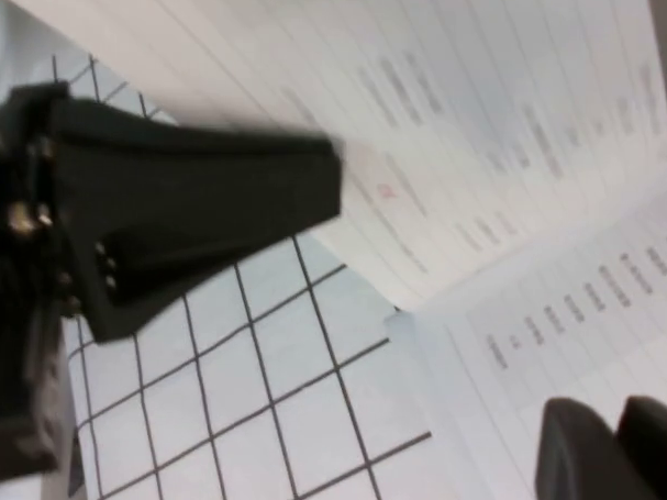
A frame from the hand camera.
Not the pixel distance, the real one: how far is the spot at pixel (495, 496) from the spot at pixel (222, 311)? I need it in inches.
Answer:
roughly 7.3in
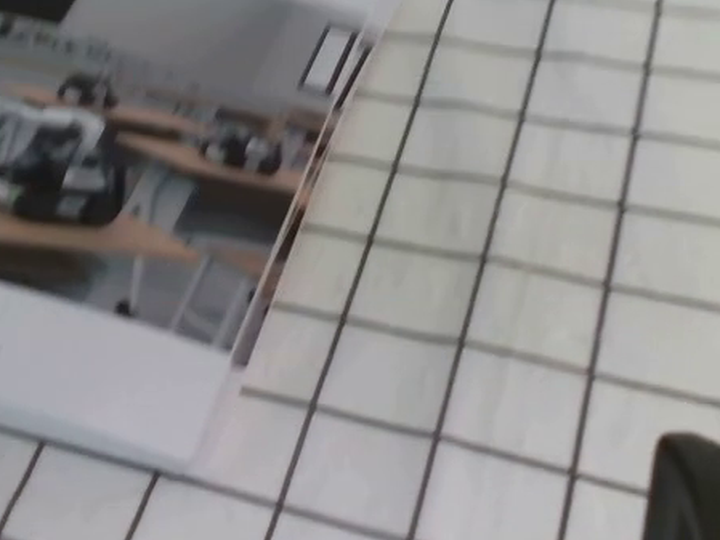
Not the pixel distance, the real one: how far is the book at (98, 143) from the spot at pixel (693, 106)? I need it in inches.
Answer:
roughly 10.0in
